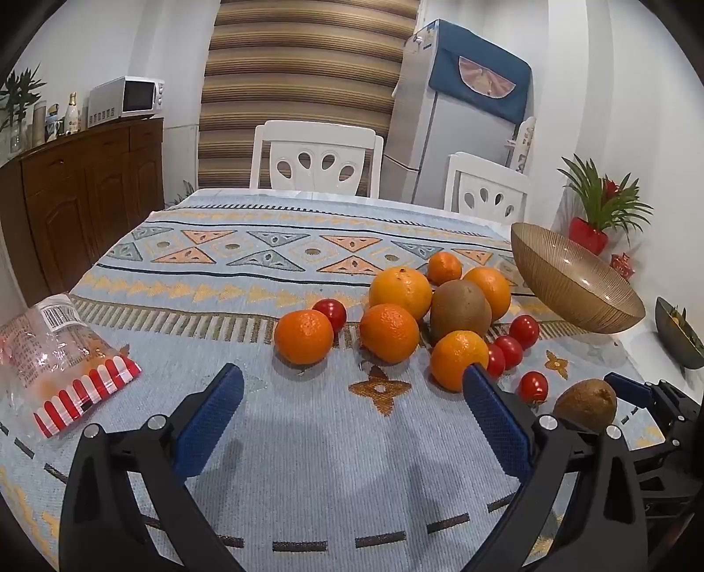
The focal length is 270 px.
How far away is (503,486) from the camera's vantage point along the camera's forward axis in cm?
11.9

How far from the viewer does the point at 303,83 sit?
136.3 cm

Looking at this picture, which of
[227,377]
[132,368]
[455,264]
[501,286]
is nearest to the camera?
[227,377]

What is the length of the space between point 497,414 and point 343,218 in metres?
0.387

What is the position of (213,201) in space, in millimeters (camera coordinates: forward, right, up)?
(451, -265, 169)

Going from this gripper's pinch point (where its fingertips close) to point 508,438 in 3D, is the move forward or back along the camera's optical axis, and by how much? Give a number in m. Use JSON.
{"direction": "back", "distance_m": 0.065}

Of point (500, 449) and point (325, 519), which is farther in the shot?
point (325, 519)

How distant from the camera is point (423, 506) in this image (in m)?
0.112

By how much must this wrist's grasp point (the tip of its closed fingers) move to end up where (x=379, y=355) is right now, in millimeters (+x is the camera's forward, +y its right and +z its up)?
(60, 20, -12)

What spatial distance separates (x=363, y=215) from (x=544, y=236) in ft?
1.147

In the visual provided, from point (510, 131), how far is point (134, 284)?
1537 millimetres

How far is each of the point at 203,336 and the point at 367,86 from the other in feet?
6.075

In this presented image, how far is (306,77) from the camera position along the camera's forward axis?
1.337 metres

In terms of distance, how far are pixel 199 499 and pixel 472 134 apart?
56.84 inches

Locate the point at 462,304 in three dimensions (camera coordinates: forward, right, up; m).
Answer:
(0.202, 0.086, -0.012)

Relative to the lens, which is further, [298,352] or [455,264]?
[455,264]

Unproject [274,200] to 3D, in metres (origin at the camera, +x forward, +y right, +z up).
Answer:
(0.491, -0.150, 0.173)

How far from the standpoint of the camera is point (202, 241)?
0.307 meters

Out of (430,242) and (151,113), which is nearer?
(430,242)

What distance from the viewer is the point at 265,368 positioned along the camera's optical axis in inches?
7.03

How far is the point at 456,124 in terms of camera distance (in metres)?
1.031

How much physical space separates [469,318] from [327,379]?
0.385ft

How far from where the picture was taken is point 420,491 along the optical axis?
0.395 ft

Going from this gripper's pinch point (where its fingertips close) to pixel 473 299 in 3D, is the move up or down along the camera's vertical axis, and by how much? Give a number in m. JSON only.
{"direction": "up", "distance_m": 0.027}

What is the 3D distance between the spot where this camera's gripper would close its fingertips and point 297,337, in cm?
5.2

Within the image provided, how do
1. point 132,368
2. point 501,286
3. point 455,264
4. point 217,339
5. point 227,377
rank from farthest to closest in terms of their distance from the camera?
point 455,264, point 501,286, point 217,339, point 132,368, point 227,377

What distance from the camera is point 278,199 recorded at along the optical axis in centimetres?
49.5
